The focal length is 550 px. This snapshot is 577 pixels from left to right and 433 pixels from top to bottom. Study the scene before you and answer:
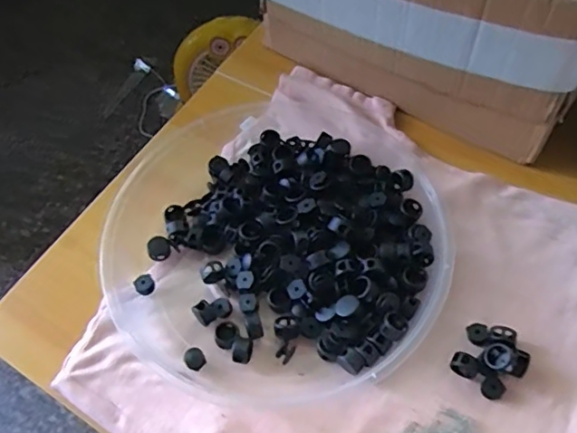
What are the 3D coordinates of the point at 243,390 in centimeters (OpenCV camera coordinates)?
(-2.9, 11.3, 35.3)

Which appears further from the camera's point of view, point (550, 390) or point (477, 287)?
point (477, 287)

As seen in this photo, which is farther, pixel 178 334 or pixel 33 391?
pixel 33 391

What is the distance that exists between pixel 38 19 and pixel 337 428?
1244mm

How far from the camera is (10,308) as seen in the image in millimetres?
402

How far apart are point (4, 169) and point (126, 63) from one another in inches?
13.99

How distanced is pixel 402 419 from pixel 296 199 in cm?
16.3

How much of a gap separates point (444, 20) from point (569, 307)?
0.703ft

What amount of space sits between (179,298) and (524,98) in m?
0.285

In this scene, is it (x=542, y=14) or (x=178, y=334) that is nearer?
(x=542, y=14)

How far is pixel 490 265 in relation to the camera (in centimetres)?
39.2

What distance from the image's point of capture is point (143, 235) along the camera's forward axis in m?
0.403

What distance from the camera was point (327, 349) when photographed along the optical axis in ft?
1.156

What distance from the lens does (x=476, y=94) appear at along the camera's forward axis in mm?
405

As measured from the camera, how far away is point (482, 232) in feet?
1.321

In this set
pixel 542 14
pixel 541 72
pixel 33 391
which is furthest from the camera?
pixel 33 391

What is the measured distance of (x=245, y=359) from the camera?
0.356m

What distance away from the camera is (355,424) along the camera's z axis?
341mm

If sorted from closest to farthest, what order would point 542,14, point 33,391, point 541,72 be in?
point 542,14
point 541,72
point 33,391

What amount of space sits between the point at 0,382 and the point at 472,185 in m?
0.820

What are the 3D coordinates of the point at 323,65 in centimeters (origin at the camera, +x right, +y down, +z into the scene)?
(3.2, -13.6, 49.2)

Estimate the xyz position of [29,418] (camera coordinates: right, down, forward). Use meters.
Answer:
(-0.407, 0.318, 0.856)

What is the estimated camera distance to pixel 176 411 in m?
0.345
